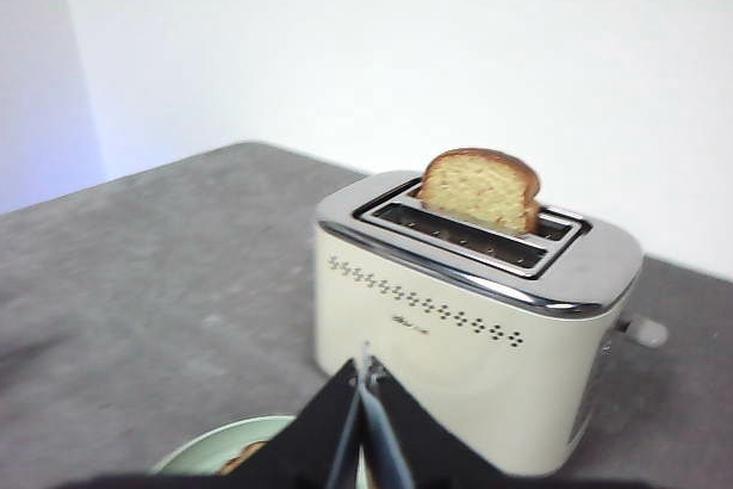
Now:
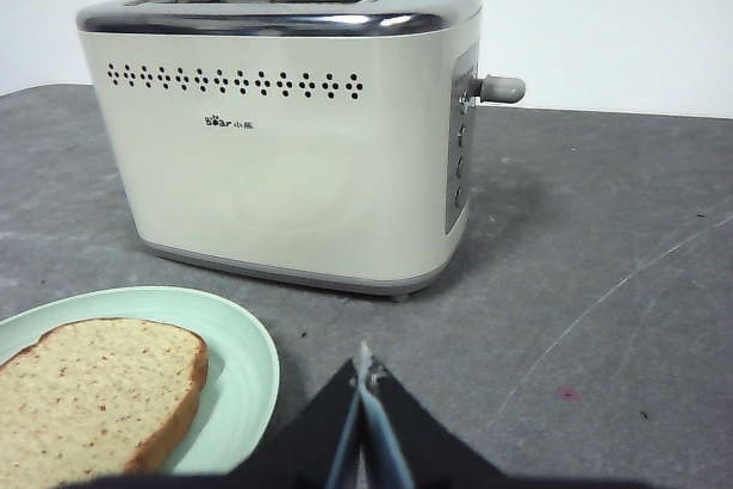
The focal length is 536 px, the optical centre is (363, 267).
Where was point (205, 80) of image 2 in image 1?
[401, 294]
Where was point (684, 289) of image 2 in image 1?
out of view
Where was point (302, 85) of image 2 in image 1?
[474, 324]
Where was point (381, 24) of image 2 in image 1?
[547, 306]
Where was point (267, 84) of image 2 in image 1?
[447, 314]
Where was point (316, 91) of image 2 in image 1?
[484, 331]
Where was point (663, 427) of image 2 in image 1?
out of view
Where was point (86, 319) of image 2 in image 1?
hidden
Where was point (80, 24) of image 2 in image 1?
[316, 222]
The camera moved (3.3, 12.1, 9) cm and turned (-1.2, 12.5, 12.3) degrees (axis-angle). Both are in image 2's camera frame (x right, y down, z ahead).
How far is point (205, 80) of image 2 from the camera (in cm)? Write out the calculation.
Same point in image 1: (401, 294)
Lens distortion: small
Without the rotation = (401, 294) rotated by (1.2, -12.5, -12.3) degrees = (288, 287)
Disparity in y = 287 - 80 = 207 px
Pixels from centre = 287 - 267 = 20 px
Depth = (focal length * move down - pixels from centre * move ahead) / disparity = (536 * 12.1 - 20 * 9) / 207 = (6485.6 - 180) / 207 = 6305.6 / 207 = 30.5 cm
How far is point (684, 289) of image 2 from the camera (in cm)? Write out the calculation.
Same point in image 1: out of view, so can't triangulate
Depth: about 36.4 cm
